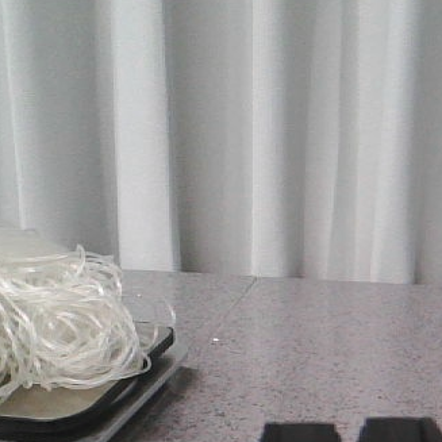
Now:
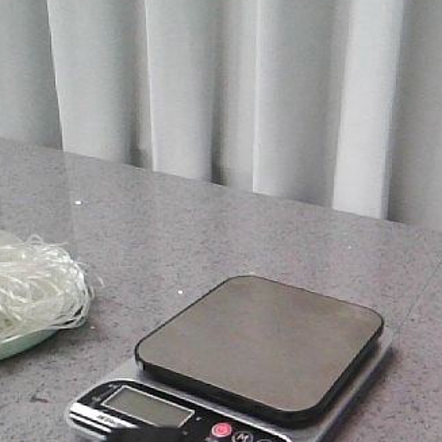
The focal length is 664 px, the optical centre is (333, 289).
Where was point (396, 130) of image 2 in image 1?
[177, 177]
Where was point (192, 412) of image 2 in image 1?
out of view
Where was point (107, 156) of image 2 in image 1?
out of view
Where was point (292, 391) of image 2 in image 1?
[58, 400]
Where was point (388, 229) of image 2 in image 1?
[183, 278]
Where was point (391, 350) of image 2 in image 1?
[189, 371]
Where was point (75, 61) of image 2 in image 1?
out of view
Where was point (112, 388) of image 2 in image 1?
out of view
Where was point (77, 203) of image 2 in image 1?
out of view
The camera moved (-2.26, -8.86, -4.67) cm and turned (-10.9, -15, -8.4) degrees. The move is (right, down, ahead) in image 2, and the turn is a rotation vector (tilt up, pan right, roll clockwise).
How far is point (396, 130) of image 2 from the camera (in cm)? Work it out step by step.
In image 1: (177, 177)
Lens distortion: small
Corrected for the turn = (177, 177) rotated by (10.9, 15, 8.4) degrees = (378, 35)
Disparity in y = 35 − 130 = -95 px
Pixels from centre = 35 − 289 = -254 px
Depth = (focal length × move down − pixels from centre × move ahead) / disparity = (664 × (-8.86) − (-254) × (-4.67)) / (-95) = (-5883.04 − 1186.18) / (-95) = -7069.22 / (-95) = 74.4 cm
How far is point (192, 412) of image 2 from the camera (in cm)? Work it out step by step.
In image 1: out of view, so can't triangulate
Depth ≈ 40.7 cm
